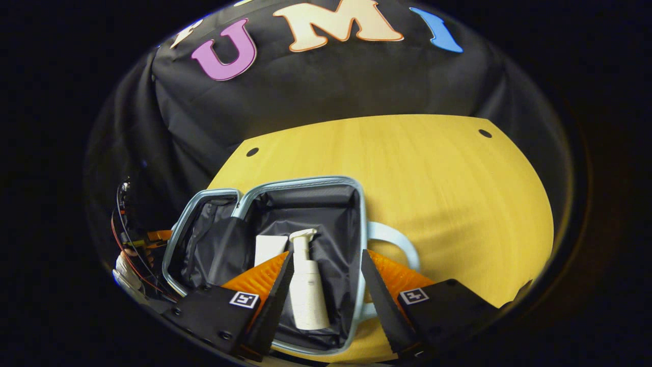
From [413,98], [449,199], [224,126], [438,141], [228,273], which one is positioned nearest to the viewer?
[228,273]

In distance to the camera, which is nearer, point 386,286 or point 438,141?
point 386,286

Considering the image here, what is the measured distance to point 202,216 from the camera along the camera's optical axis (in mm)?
317

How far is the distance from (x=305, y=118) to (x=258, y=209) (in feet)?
1.449

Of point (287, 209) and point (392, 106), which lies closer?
point (287, 209)

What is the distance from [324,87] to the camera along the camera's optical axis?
0.449m

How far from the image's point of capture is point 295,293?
166 mm

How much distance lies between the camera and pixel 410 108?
0.471 m

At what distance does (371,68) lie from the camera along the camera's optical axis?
36.7 centimetres

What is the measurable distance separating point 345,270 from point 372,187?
0.185 m

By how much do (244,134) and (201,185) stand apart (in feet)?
1.345

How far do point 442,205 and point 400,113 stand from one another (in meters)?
0.443

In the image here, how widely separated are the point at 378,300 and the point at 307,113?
0.623 metres

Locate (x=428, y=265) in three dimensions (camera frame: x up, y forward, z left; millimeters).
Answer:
(-131, 181, -153)

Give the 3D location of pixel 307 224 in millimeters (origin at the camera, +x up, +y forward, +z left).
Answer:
(-71, 274, 31)

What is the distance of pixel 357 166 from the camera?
36.8 centimetres

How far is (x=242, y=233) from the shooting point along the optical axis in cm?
24.7

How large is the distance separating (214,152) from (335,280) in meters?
0.852

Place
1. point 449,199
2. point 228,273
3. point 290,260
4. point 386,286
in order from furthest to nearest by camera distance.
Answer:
1. point 449,199
2. point 228,273
3. point 290,260
4. point 386,286

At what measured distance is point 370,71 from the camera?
0.380 meters

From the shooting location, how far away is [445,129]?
390mm

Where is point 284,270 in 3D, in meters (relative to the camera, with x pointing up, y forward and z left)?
(-0.072, 0.109, 0.031)

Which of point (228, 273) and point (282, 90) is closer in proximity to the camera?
point (228, 273)
